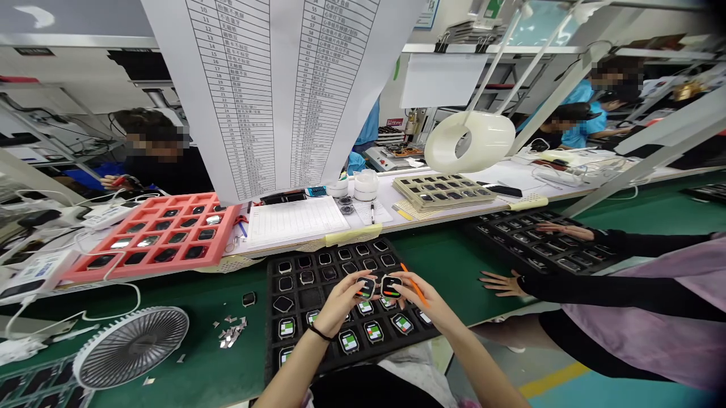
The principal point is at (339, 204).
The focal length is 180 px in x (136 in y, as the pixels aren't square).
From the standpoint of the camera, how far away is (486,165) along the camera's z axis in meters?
0.29

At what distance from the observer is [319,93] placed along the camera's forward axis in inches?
8.34

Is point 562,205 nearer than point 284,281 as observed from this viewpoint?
No

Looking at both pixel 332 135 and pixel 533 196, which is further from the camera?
pixel 533 196

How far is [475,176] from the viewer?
814 mm

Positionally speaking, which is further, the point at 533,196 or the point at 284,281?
the point at 533,196

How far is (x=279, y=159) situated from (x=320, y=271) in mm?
487

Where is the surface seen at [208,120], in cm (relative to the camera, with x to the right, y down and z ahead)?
(-12.2, -10.4, 16.8)

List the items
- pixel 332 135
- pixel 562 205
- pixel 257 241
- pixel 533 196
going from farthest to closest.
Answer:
1. pixel 562 205
2. pixel 533 196
3. pixel 257 241
4. pixel 332 135

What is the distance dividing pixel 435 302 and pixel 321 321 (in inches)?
7.42

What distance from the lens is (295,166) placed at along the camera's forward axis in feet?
0.95

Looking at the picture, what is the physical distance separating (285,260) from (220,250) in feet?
0.69

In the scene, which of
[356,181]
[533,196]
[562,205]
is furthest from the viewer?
[562,205]

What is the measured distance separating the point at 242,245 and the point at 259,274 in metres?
0.22

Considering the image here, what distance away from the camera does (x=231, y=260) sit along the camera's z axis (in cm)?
50.9

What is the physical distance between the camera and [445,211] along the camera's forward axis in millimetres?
646

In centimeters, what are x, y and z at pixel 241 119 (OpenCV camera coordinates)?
(-10.3, -11.9, 18.9)

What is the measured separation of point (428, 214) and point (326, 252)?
0.40 meters

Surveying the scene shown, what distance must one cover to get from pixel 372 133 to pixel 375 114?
0.23 m

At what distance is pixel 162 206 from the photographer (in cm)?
61.3

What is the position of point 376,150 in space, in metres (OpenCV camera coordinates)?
(0.280, -0.557, 1.392)

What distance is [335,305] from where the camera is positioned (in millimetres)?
300

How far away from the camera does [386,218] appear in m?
0.60
